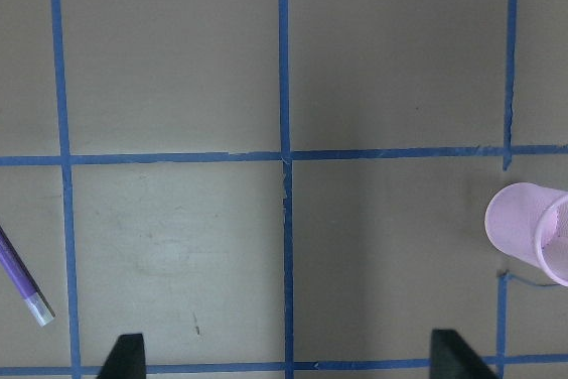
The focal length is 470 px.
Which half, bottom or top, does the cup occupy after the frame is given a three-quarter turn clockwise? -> top
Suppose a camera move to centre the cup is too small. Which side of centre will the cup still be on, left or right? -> right
